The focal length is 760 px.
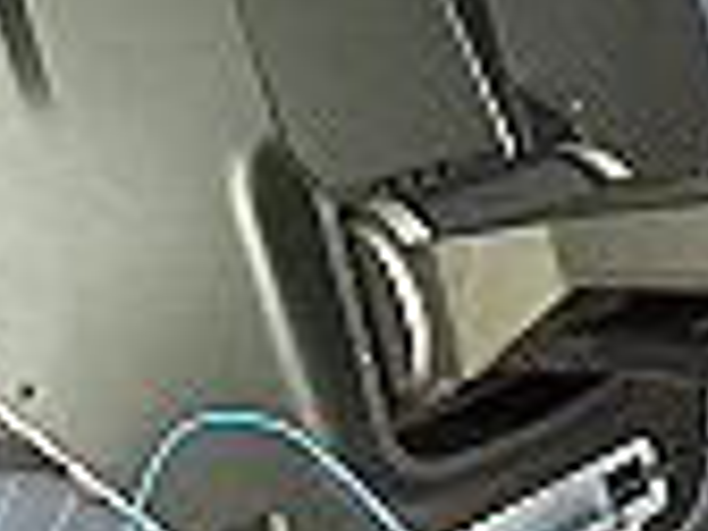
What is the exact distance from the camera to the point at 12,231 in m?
0.40

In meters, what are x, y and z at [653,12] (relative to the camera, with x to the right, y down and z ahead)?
(0.247, -0.209, 0.615)

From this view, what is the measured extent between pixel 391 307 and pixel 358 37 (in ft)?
0.75

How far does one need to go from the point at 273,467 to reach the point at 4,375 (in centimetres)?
15.4

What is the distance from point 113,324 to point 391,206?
0.543 feet

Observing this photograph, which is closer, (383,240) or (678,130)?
(383,240)

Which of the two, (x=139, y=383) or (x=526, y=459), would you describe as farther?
(x=526, y=459)

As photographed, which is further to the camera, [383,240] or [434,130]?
[434,130]

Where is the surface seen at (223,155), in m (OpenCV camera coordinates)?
(-0.078, -0.066, 0.456)

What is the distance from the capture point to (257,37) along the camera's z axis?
516 millimetres

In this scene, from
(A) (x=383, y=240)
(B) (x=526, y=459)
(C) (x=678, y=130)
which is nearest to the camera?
(A) (x=383, y=240)

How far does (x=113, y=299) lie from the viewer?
420mm

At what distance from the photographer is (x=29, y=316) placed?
401 millimetres

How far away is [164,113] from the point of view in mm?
446

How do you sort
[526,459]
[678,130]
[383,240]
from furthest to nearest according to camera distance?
[678,130]
[526,459]
[383,240]

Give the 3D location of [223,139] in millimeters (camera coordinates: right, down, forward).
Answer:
(-78, -76, 457)

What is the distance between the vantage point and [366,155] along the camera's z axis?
51.9cm

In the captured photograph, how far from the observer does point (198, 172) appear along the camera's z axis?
0.45 meters

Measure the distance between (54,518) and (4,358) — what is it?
0.35 metres

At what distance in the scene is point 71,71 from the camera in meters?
0.43

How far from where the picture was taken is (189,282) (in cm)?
43.8

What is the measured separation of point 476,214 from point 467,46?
215 mm

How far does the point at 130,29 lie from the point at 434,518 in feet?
1.15
